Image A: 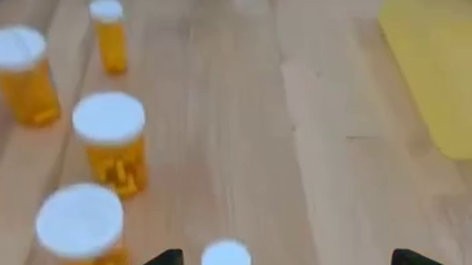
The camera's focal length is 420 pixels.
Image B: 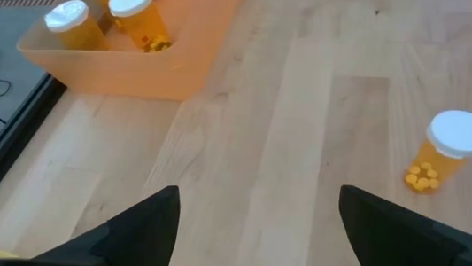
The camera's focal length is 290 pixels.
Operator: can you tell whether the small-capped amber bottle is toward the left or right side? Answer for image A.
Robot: left
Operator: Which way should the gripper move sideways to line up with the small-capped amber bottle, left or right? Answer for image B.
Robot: right
